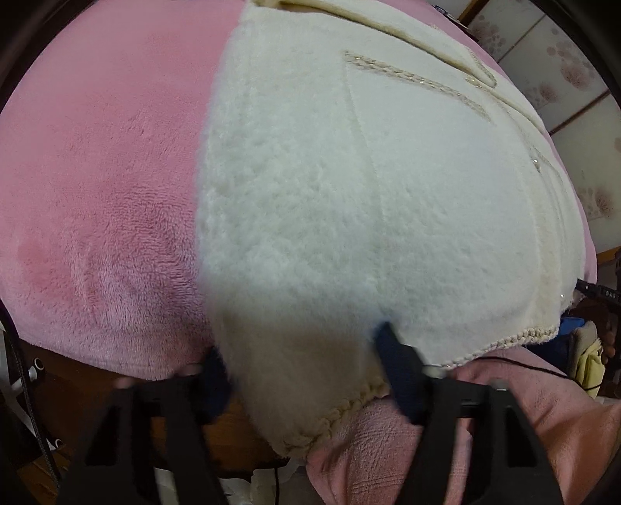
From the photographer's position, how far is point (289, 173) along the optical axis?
93 mm

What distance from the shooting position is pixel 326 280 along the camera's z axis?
95mm

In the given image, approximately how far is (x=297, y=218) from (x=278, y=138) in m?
0.038

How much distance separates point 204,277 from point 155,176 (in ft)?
0.172

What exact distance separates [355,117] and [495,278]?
0.425 ft

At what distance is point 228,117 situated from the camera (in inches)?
3.54

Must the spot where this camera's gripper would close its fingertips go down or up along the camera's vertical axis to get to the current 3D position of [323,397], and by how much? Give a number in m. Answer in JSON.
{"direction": "down", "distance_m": 0.024}

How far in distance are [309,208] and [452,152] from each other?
108mm

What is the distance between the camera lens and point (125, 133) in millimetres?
85

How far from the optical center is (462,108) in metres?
0.143

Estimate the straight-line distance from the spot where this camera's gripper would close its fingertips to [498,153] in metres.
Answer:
0.214

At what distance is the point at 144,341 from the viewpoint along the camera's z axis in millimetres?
79

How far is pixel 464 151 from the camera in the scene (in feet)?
0.414

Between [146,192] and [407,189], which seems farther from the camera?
[407,189]

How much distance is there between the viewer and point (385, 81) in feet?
0.389

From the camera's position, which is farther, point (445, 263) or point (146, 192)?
point (445, 263)

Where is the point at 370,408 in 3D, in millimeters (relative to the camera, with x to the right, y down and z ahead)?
(30, 70, 97)

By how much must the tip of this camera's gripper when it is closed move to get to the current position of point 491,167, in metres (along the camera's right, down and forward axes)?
(0.142, -0.109, 0.004)

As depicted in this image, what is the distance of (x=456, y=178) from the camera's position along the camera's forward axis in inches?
4.65

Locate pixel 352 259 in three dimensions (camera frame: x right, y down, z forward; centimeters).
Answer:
(1.8, -0.1, 9.8)

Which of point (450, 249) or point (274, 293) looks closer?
point (274, 293)

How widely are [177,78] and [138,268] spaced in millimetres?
119

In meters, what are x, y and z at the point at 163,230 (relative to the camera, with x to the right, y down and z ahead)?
(-0.059, -0.013, 0.083)

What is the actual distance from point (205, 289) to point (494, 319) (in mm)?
166

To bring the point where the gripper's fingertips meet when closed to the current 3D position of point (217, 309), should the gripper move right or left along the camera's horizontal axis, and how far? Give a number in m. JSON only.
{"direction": "left", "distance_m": 0.035}
